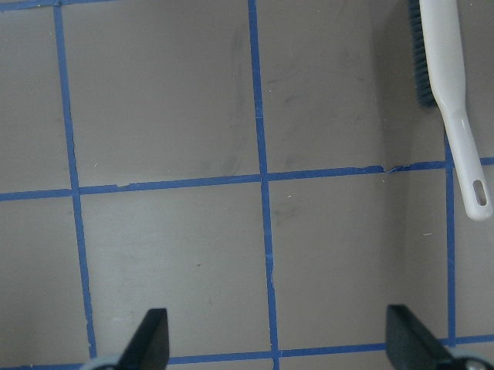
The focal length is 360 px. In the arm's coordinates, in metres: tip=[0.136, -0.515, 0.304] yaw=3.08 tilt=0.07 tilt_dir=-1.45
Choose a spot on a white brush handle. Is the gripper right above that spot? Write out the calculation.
White brush handle: at (438, 13)
Spot straight below the gripper: (261, 224)
Error right in the picture ≈ 0.195 m
Error up in the picture ≈ 0.240 m
Picture right, in the arm's axes = (cos(yaw), sin(yaw)) = (cos(3.08), sin(3.08)) = (-0.998, 0.062)
Picture up, in the arm's axes = (-sin(yaw), cos(yaw)) = (-0.062, -0.998)
Move = error right * picture right + error up * picture up = 0.195 * (-0.998, 0.062) + 0.240 * (-0.062, -0.998) = (-0.209, -0.227) m
New position = tip + move = (0.136, -0.515) + (-0.209, -0.227) = (-0.073, -0.742) m
Distance to move = sqrt((-0.209)^2 + (-0.227)^2) = 0.309 m
Lined up (within 0.02 m)? 0.309 >= 0.02, so no
